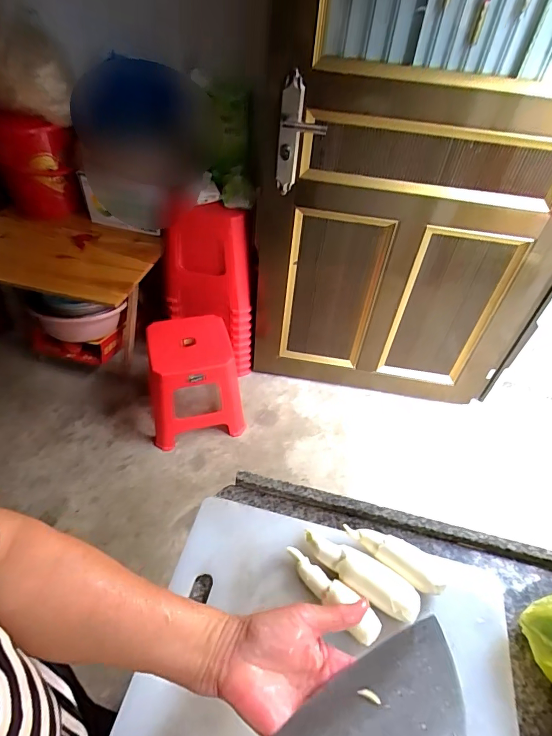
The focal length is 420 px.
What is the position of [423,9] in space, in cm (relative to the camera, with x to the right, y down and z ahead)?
(31.8, -77.4, 91.6)

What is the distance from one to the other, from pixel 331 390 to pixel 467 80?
1120mm

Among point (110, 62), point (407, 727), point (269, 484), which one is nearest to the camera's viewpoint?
point (407, 727)

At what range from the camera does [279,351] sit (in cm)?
173.2

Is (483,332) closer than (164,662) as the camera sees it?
No

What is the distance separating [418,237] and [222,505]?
3.768ft

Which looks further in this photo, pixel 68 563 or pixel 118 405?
pixel 118 405

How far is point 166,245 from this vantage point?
155.4 centimetres

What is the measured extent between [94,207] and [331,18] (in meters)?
1.062

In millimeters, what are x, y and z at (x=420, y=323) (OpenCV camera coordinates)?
(536, -163, 1563)

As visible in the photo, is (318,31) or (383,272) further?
(383,272)

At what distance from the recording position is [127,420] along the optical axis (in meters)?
1.620

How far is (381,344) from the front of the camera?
1.652 metres

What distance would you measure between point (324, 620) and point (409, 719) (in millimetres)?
82

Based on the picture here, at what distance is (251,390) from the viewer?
68.02 inches

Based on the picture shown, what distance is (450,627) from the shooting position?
456 millimetres

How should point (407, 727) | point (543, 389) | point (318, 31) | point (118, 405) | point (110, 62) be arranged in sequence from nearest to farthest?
point (407, 727) < point (318, 31) < point (110, 62) < point (118, 405) < point (543, 389)

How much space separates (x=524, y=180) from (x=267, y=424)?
1.130 m

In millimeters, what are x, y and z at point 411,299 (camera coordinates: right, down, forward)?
(483, -244, 1503)

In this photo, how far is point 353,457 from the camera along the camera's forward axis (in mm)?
1555

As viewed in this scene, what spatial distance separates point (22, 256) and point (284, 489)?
145.9 cm

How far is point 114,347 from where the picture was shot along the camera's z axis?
177.1 cm

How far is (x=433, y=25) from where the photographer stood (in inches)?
36.60
